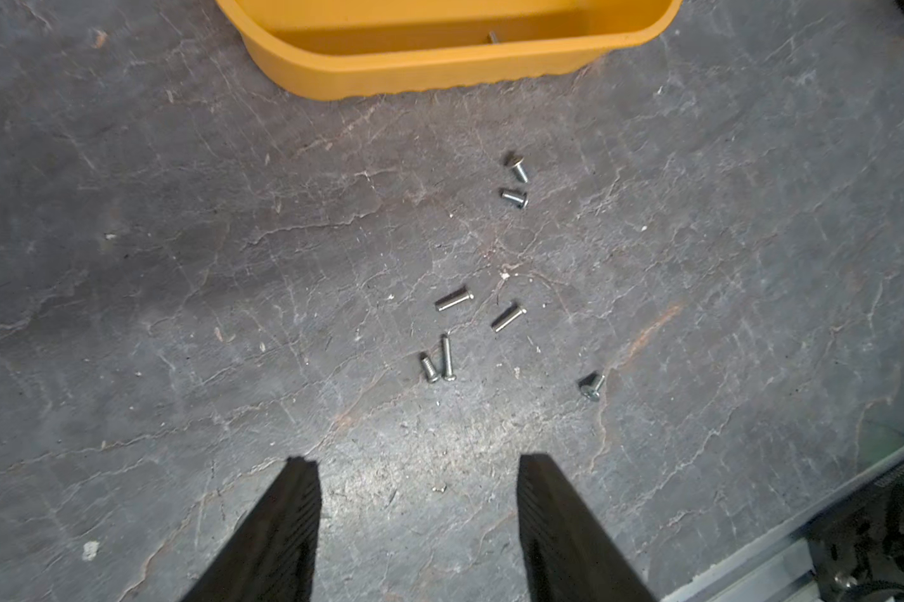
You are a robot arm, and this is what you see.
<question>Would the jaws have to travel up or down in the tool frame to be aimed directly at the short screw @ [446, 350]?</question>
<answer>You'd move down.</answer>
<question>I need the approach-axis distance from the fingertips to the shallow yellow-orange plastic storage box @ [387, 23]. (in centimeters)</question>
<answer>Around 21.0 cm to go.</answer>
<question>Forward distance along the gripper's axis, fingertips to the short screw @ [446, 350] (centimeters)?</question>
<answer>12.5 cm from the fingertips.</answer>
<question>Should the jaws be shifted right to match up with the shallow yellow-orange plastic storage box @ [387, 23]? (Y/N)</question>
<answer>N</answer>
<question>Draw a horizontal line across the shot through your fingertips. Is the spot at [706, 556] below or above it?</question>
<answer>The spot at [706, 556] appears below the fingertips in the shot.</answer>
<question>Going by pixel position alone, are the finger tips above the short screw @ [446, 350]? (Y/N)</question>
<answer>N.</answer>
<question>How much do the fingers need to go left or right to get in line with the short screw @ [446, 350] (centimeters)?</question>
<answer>About 2.0 cm to the right, I think.</answer>
